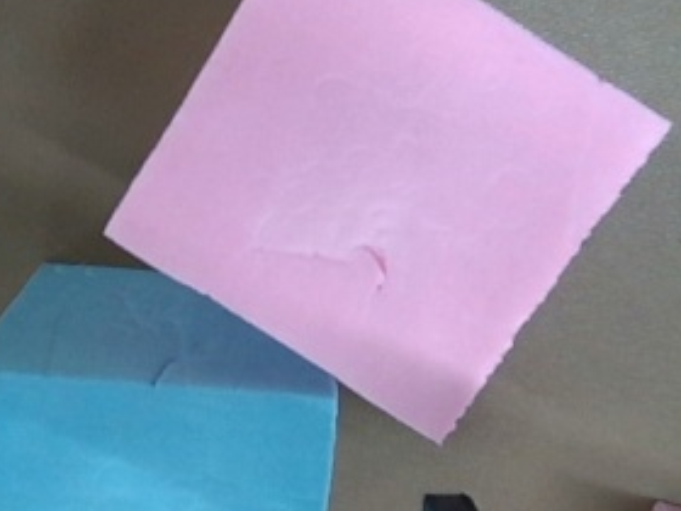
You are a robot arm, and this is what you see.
Find the distance between the spot at (144, 295) and the camera. Answer: roughly 187 mm
So which is further, the spot at (156, 497) or the spot at (66, 161)? Answer: the spot at (66, 161)
how far is the spot at (511, 478) from the spot at (156, 497) in real life Answer: roughly 95 mm
For this image, determine the depth of the spot at (511, 478). Answer: roughly 221 mm
How far is the spot at (66, 161) away from the spot at (524, 164)? Answer: roughly 99 mm
